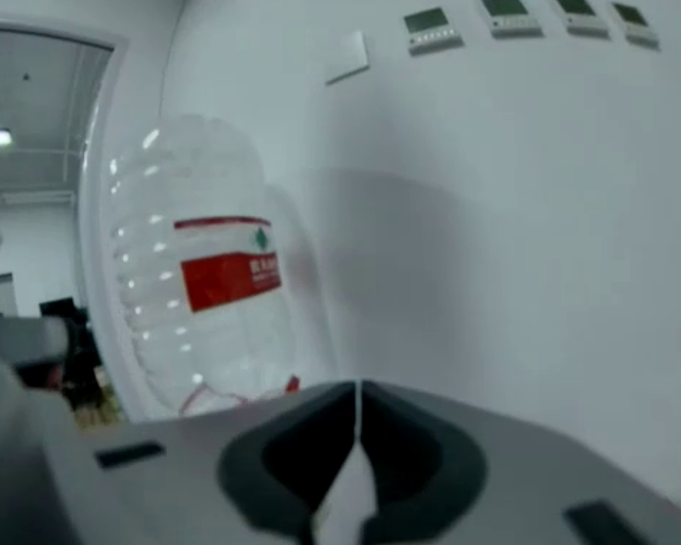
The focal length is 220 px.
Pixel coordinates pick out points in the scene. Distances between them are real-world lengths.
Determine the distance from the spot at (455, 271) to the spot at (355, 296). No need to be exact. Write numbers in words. One hundred fifty-five millimetres
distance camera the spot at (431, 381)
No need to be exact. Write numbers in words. Two hundred ninety-six millimetres
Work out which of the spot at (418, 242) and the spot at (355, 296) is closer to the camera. The spot at (418, 242)
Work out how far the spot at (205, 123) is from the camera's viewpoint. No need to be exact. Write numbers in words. Two hundred twenty-eight millimetres
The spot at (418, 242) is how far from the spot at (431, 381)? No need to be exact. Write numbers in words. Two hundred twelve millimetres
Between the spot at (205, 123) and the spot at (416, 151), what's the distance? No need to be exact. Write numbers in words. Two hundred eighty-two millimetres
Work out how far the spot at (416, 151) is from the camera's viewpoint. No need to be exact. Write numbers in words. Two hundred sixty-nine millimetres
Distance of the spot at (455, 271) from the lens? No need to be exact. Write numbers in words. Two hundred sixty-five millimetres
